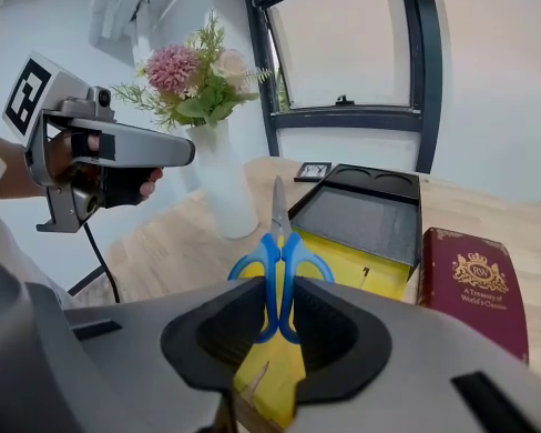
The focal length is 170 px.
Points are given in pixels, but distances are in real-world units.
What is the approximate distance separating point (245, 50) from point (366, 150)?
3.028 feet

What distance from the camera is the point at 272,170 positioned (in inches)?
25.86

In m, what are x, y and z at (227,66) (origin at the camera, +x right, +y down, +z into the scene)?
(-0.053, -0.172, 0.147)

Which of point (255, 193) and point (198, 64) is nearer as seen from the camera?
point (198, 64)

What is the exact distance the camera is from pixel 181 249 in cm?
36.4

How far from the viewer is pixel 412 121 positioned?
0.54 metres

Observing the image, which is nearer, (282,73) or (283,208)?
(283,208)

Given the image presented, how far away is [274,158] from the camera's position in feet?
2.56

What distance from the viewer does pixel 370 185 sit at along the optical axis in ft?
0.99

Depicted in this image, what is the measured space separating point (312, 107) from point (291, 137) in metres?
0.25

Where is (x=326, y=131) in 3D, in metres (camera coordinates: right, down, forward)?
(0.326, -0.492, 0.867)

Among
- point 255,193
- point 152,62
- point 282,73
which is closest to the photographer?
point 152,62

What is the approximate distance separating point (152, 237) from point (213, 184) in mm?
278

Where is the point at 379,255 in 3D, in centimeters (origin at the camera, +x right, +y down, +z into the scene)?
(14.0, 5.4, 19.3)

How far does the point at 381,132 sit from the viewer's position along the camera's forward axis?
2.246 feet

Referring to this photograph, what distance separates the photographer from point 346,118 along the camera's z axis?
0.74m

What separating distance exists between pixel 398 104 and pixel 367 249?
953 millimetres

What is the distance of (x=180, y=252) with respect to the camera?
0.35 meters

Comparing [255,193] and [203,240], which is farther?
[255,193]

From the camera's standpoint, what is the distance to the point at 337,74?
728 mm

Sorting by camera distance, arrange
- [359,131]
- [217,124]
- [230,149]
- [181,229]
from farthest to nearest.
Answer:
[359,131], [181,229], [230,149], [217,124]

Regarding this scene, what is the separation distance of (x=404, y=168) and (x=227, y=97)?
92.4 cm

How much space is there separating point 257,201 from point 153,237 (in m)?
0.31
